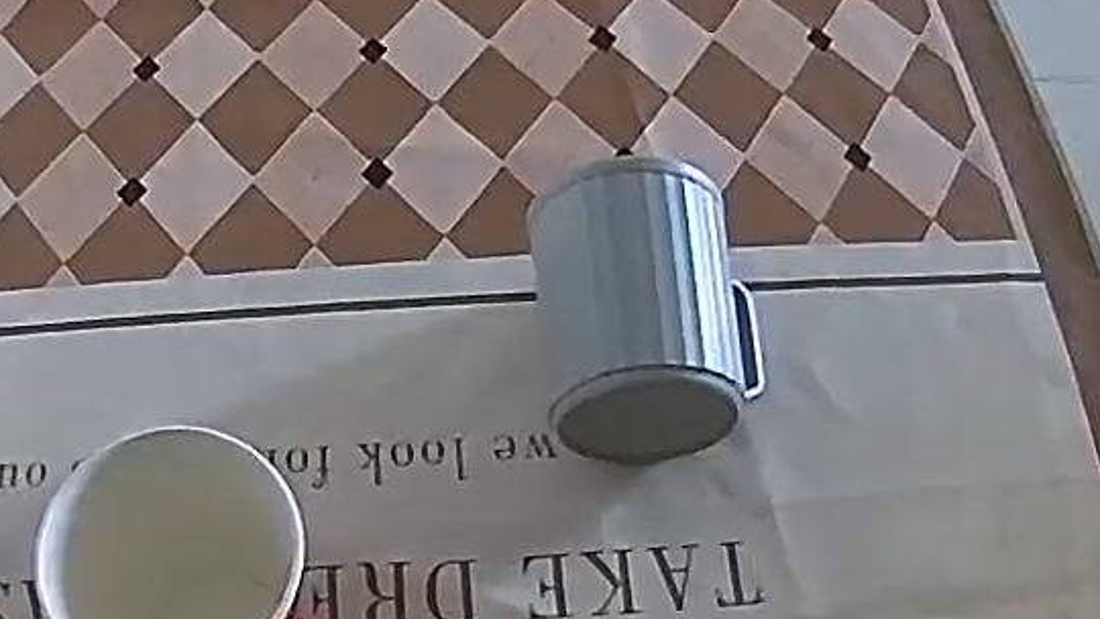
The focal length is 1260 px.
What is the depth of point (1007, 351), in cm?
55.8
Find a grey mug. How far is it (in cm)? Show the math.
Pixel: (644, 334)
Edges: (628, 152), (661, 460)
Span in pixels = √((661 − 628)² + (460 − 152)²) = 310 px
Physical span ≈ 12.7 cm
Depth = focal length × physical span ÷ span in pixels = 1260 × 12.7 ÷ 310 = 51.6 cm
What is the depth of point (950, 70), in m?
0.640
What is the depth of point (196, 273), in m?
0.586
